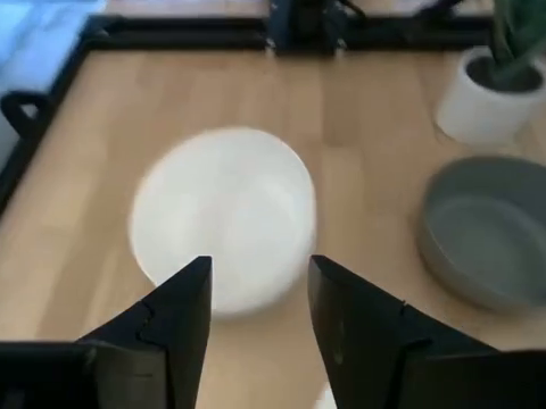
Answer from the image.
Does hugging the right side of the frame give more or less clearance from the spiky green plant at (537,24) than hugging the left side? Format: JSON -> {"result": "less"}
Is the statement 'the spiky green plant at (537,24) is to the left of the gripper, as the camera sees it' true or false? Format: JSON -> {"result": "false"}
